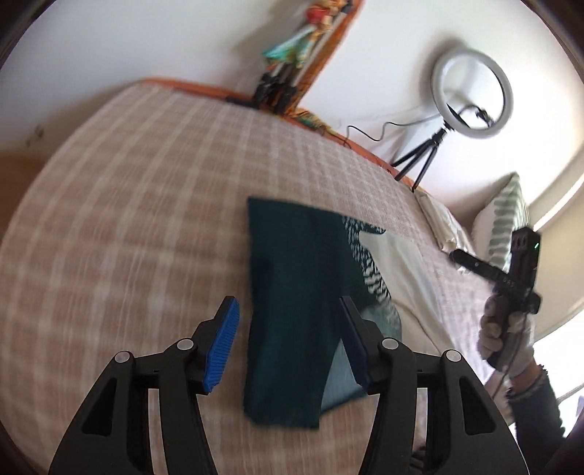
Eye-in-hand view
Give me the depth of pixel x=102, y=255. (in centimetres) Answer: 14.0 cm
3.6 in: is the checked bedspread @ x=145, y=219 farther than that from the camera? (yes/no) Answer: yes
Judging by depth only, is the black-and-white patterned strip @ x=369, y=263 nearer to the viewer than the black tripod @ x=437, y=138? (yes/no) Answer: yes
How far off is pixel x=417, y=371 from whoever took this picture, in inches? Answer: 2.4 in
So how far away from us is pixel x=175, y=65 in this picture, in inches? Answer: 12.9 in
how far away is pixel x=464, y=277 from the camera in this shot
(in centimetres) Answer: 47.5 cm
